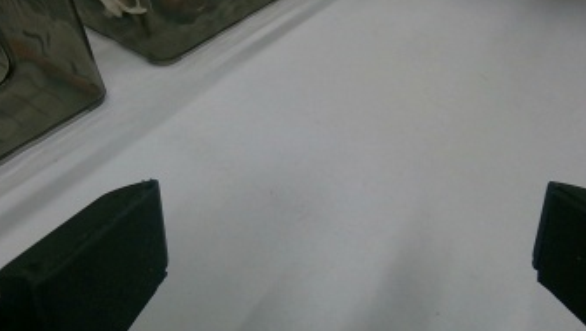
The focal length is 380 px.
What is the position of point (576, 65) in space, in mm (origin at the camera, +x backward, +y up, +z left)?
(-255, 71, -201)

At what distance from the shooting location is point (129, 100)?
197 mm

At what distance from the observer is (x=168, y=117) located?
7.50 inches

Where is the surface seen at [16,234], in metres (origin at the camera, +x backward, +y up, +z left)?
(-0.145, -0.025, 0.102)

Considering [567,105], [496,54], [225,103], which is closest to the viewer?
[225,103]

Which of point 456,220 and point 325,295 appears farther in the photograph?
point 456,220

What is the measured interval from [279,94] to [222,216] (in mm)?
83

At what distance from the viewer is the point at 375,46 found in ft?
0.82

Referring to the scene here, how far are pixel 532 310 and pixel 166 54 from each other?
0.21 metres

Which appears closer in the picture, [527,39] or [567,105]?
[567,105]

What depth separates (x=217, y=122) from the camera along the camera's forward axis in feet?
0.62

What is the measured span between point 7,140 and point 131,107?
52mm

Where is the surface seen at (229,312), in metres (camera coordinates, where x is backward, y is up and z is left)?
(-0.131, -0.051, 0.022)

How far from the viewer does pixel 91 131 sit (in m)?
0.18

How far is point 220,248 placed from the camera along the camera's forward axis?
0.480ft

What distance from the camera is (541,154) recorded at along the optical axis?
0.637ft

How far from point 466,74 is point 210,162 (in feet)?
0.56

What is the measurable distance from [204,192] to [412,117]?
0.385 ft

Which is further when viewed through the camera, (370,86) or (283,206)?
(370,86)

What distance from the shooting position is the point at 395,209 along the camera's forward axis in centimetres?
16.3

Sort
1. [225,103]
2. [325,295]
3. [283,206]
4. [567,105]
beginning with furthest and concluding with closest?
[567,105] > [225,103] > [283,206] > [325,295]

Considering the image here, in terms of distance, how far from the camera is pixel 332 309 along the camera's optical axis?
13.4cm

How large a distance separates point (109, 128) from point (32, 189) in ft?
0.14
